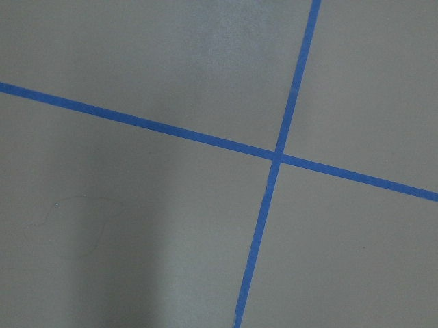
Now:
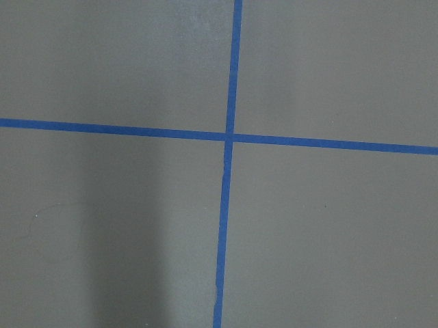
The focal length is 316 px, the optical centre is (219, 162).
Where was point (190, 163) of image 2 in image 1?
[232, 177]
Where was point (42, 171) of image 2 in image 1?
[73, 157]
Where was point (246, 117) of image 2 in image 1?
[299, 139]
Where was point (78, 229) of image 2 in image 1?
[99, 227]
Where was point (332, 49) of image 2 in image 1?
[400, 85]
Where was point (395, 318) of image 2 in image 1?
out of view
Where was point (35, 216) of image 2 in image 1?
[56, 204]
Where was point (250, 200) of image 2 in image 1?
[287, 227]
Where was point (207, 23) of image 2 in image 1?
[276, 33]
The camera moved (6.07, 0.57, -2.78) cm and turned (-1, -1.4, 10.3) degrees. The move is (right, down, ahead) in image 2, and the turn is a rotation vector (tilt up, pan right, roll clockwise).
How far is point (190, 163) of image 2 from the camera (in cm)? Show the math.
In image 1: (232, 177)
Lens distortion: small
With the camera's turn undone = (232, 177) rotated by (1, 1.4, -10.3) degrees = (242, 168)
Disparity in x = 242 - 190 = 52 px
Pixels from centre = 242 - 219 = 23 px
Depth = (focal length * move right - pixels from centre * move ahead) / disparity = (316 * 6.07 - 23 * (-2.78)) / 52 = (1918.12 - (-63.94)) / 52 = 1982.06 / 52 = 38.1 cm
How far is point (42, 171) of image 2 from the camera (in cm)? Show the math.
In image 1: (73, 157)
Lens distortion: small
With the camera's turn undone = (73, 157) rotated by (1, 1.4, -10.3) degrees = (83, 177)
Disparity in x = 83 - 42 = 41 px
Pixels from centre = 83 - 219 = -136 px
Depth = (focal length * move right - pixels from centre * move ahead) / disparity = (316 * 6.07 - (-136) * (-2.78)) / 41 = (1918.12 - 378.08) / 41 = 1540.04 / 41 = 37.6 cm
